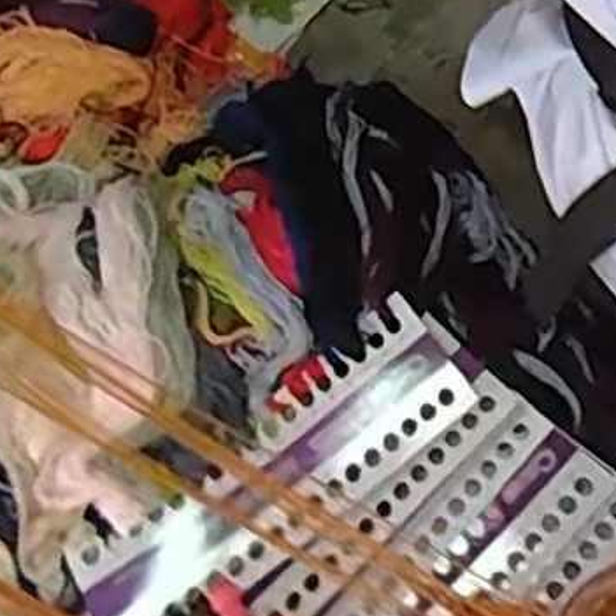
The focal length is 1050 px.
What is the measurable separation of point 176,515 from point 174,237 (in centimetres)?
17.4

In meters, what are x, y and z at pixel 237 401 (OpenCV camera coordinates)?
(-0.040, 0.054, 0.666)

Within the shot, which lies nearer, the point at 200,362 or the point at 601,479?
the point at 601,479

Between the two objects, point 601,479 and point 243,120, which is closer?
point 601,479

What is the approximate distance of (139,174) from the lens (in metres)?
0.763

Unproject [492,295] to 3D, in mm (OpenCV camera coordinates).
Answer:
(120, -7, 687)

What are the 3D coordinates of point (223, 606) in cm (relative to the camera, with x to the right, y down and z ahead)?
(-4.2, 15.5, 60.7)

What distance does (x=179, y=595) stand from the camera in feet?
2.069

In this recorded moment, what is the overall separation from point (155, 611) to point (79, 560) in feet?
0.181

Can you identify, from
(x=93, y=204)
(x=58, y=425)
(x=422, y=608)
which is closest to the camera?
(x=422, y=608)

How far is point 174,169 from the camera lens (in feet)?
2.546

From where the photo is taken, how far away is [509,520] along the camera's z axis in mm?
597

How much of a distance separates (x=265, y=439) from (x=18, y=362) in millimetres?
151

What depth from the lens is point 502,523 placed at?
23.49 inches

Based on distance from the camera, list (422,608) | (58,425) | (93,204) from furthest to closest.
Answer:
(93,204) → (58,425) → (422,608)

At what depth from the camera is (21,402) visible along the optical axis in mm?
663

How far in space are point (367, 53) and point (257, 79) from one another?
732 millimetres

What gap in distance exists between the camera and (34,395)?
660 millimetres

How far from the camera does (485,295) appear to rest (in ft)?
2.254

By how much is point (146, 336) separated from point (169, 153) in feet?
0.564

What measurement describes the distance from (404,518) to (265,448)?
3.83 inches

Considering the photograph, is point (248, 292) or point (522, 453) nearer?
point (522, 453)

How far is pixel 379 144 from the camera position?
71.9 centimetres
